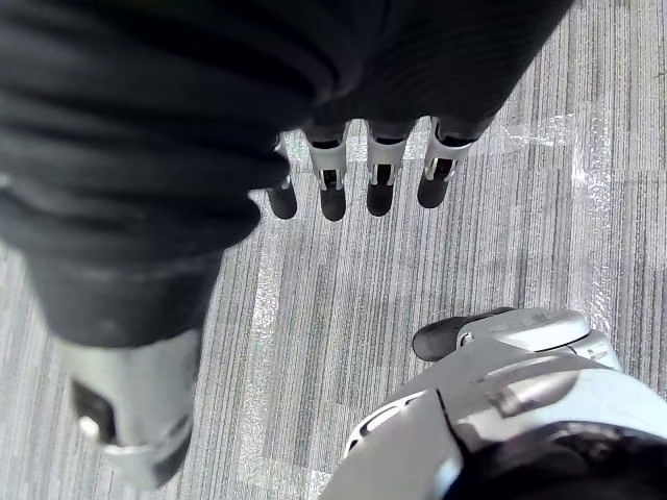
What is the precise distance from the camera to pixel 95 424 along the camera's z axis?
0.066 meters

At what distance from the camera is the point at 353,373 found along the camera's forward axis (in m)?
0.573

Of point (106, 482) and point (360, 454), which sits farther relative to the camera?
point (106, 482)

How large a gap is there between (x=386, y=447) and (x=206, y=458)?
638 millimetres

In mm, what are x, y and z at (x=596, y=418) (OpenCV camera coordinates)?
(95, 55, 109)

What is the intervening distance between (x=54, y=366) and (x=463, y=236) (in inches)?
39.94

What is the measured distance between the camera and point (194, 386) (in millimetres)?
76

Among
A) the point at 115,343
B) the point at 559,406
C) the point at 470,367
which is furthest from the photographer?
the point at 470,367

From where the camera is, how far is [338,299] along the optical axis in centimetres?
59.5

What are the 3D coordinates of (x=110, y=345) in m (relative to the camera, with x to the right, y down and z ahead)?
(-0.041, 0.016, 0.061)

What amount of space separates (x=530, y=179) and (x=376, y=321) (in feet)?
1.189

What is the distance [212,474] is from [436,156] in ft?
2.360

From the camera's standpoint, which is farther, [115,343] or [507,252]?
[507,252]

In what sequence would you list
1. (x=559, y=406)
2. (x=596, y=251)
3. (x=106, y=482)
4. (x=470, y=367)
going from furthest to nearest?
(x=106, y=482), (x=596, y=251), (x=470, y=367), (x=559, y=406)

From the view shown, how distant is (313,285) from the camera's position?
611mm

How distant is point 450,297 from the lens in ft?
1.792

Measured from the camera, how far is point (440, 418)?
0.133 meters

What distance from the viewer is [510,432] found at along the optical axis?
4.49 inches

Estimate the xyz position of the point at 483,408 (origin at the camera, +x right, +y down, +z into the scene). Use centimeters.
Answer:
(6.4, 6.0, 12.8)

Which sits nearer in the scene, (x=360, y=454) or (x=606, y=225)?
(x=360, y=454)

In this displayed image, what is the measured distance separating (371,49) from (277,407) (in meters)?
0.635

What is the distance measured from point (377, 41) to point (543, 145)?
0.627 meters

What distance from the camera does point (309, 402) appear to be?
58.7 cm
